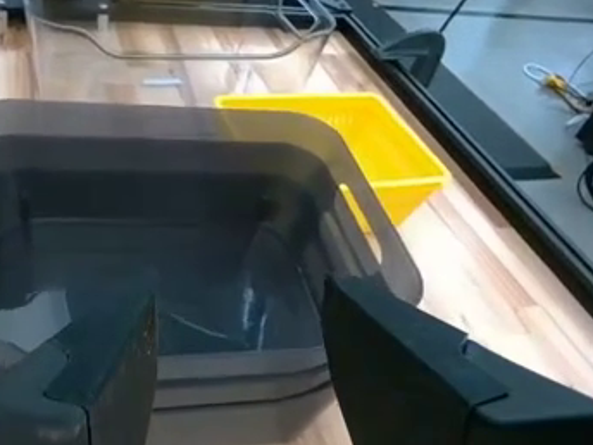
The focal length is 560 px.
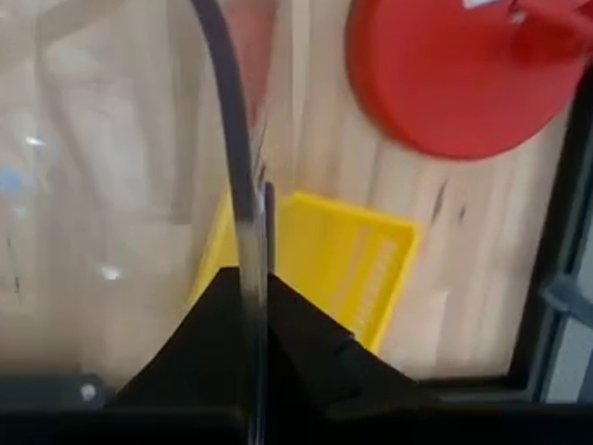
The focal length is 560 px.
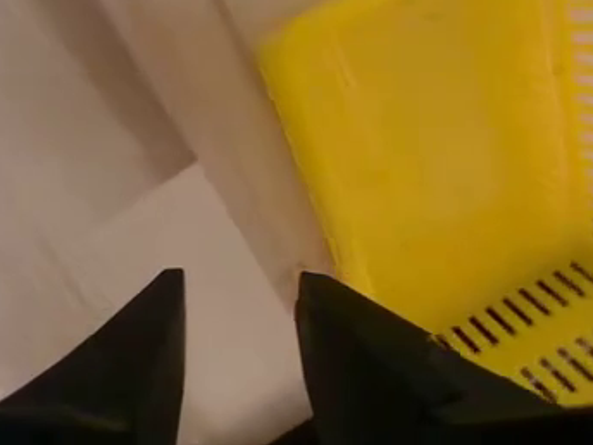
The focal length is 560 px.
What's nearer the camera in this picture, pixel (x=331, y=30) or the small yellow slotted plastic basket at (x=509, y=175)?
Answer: pixel (x=331, y=30)
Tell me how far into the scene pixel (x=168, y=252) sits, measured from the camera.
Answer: 7.0 inches
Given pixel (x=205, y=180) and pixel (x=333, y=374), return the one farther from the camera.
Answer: pixel (x=205, y=180)
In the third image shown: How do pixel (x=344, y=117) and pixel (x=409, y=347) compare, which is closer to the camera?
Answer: pixel (x=409, y=347)
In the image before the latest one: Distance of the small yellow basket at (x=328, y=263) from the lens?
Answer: 14.1 inches
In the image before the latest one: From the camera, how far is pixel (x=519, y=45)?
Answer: 13.7 inches
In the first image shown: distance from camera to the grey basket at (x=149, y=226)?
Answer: 13.5 inches
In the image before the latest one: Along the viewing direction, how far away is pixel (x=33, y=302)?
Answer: 12.8 inches
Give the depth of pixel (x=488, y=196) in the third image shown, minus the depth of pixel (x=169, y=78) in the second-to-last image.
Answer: -4.2 inches
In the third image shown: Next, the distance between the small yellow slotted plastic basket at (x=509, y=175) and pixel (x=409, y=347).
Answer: 5.7 inches
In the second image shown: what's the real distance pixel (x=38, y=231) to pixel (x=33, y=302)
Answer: 1.8 inches
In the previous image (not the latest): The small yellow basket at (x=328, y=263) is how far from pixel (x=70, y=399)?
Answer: 7.1 inches
